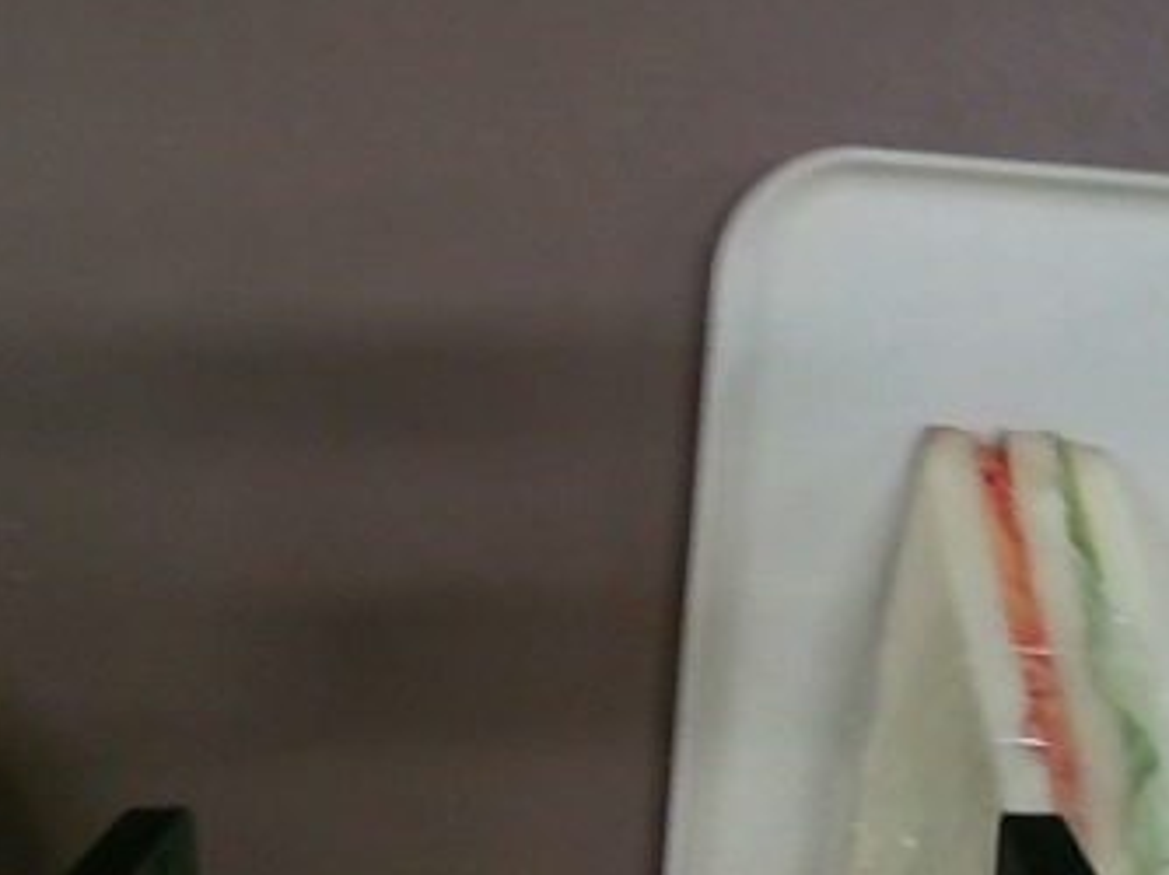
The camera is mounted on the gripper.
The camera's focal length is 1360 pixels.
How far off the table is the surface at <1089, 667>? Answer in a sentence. It's 0.050 meters up.
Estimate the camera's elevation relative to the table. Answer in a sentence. It's 0.345 meters up.
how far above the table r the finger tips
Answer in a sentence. I'd estimate 0.190 meters.
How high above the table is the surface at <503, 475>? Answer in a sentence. Its height is 0.000 meters.
